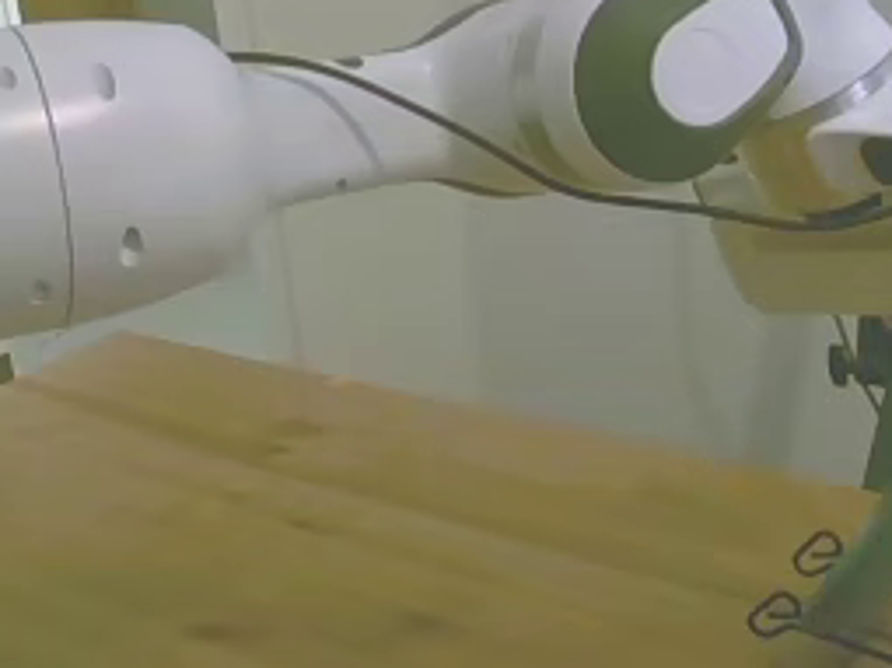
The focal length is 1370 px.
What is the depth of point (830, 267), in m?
0.668
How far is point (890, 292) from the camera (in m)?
0.645
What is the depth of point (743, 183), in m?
0.696
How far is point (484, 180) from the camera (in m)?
0.649
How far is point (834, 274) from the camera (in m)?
0.668
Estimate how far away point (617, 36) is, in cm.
54.1
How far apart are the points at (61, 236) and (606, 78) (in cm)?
22.3
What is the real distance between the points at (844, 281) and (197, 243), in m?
0.353
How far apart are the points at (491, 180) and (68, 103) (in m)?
0.256
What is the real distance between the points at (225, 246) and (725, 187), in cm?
32.4
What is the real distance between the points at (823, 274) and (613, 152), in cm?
18.8
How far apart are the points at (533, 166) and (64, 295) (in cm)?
22.6
